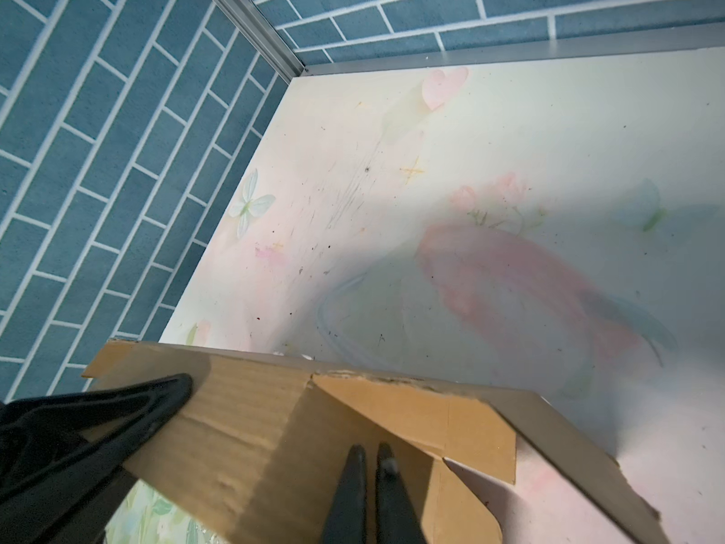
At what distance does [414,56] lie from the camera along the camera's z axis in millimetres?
401

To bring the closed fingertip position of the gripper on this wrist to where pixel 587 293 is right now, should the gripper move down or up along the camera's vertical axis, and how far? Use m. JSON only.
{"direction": "up", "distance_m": 0.041}

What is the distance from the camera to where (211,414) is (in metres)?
0.12

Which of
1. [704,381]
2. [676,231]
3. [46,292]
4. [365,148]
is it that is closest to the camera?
[704,381]

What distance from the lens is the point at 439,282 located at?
0.26m

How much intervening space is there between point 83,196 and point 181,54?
0.24m

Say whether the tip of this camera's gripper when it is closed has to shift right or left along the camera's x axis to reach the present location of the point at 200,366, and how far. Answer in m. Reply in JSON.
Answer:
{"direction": "left", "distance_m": 0.076}

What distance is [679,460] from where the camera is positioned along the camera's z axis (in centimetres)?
15.3

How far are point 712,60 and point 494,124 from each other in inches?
5.31

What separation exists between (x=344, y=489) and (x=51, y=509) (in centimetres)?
10.4

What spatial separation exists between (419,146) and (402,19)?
16.3cm

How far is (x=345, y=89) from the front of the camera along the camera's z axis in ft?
1.43

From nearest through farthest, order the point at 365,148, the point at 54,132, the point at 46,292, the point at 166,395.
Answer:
the point at 166,395 → the point at 365,148 → the point at 54,132 → the point at 46,292

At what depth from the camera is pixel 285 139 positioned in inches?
19.25

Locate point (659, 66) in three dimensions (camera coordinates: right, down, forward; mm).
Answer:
(211, -137, 222)

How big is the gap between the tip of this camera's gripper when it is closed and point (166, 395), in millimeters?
92

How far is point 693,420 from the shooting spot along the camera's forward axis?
0.15m

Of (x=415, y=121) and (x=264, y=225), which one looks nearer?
(x=415, y=121)

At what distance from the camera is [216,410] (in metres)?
0.12

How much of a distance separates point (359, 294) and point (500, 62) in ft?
0.86

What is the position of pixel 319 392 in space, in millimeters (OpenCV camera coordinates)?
(-15, 40, 107)

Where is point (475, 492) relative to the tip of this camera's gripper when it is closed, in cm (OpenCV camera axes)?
(7.5, 8.3, 10.6)

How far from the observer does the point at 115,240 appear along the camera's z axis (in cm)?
48.5

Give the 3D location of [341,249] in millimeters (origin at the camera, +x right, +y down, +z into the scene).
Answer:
(-22, -22, 341)

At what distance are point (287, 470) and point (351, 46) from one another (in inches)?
20.61

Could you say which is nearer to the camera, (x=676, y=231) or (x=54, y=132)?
(x=676, y=231)

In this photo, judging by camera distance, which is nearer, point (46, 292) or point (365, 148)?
point (365, 148)
